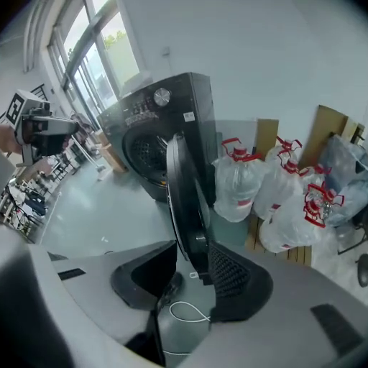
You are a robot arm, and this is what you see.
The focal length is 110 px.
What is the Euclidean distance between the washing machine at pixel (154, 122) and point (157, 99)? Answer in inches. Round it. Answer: 4 inches.
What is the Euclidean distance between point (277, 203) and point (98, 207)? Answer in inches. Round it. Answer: 76 inches.
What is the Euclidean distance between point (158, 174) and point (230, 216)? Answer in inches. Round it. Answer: 24 inches.
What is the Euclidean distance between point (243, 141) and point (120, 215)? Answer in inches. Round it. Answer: 57 inches.
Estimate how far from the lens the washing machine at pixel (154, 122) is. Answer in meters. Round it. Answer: 0.42 meters.
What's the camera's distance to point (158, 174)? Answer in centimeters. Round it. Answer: 79 centimeters.
